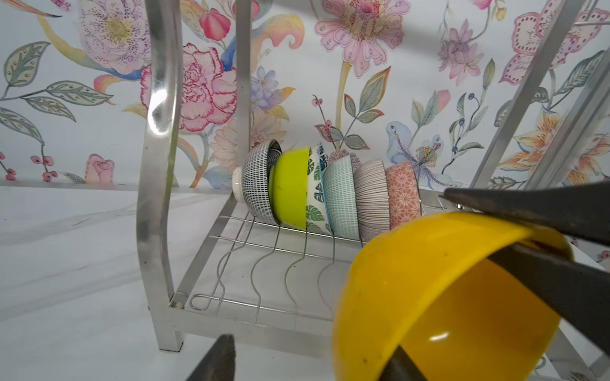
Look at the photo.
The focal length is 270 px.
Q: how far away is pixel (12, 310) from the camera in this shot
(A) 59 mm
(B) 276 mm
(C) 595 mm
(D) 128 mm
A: (B) 276 mm
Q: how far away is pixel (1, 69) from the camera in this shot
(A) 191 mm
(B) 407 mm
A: (B) 407 mm
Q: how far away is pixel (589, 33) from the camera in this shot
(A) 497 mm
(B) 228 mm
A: (A) 497 mm
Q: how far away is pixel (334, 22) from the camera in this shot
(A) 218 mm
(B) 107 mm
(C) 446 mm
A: (C) 446 mm
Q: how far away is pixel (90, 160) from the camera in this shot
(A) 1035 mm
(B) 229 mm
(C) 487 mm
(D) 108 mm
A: (C) 487 mm
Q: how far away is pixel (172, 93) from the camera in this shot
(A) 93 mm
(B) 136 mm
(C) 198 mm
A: (C) 198 mm
